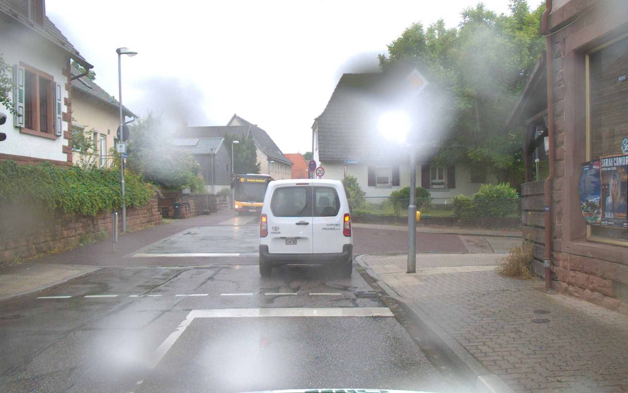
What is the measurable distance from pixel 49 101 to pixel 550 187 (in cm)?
1697

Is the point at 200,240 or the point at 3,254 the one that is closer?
the point at 3,254

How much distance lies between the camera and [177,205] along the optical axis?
3036 cm

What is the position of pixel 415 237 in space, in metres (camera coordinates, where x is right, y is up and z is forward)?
(3.38, -1.49, 18.53)

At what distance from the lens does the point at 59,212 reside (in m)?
14.1

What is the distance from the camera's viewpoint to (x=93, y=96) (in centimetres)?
2772

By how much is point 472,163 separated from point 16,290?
27238 mm

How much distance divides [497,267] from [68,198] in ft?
36.6

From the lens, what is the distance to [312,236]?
9.56m

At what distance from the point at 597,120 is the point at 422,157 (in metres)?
27.5

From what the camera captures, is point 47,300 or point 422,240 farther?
point 422,240

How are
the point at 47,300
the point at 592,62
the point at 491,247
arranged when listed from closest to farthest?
the point at 592,62
the point at 47,300
the point at 491,247

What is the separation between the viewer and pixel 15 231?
1185 cm

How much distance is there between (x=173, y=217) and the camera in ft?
101

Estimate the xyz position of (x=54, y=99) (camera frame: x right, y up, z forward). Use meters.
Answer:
(-9.25, 3.12, 18.47)

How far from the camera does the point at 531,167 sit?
946cm

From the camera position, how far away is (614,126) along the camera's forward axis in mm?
6589

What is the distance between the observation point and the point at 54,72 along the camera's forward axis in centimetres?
1847

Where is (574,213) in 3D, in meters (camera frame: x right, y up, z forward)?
(3.41, -0.26, 7.04)

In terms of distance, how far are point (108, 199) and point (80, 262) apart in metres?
5.19

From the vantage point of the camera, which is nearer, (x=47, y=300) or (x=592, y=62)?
(x=592, y=62)

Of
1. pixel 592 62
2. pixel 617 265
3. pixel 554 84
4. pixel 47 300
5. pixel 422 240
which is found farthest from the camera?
pixel 422 240

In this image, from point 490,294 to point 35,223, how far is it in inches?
423
